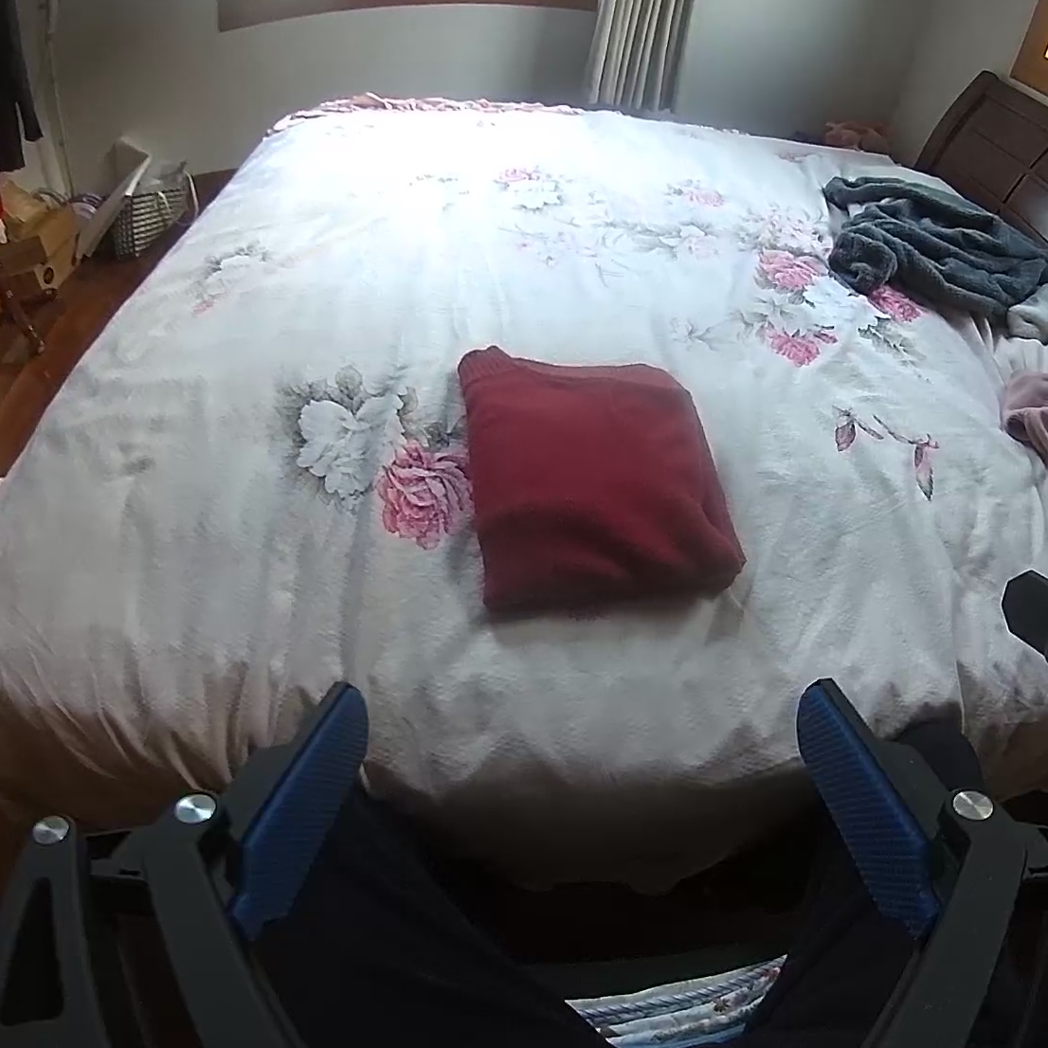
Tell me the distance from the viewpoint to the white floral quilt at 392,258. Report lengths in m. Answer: Looks like 0.811 metres.
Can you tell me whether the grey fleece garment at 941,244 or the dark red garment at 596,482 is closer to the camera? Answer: The dark red garment, by the look of it.
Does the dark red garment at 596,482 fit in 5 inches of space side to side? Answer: no
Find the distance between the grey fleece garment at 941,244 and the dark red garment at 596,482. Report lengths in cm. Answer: The distance is about 97.7 centimetres.
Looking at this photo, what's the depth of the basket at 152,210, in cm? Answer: It's about 149.9 centimetres away.
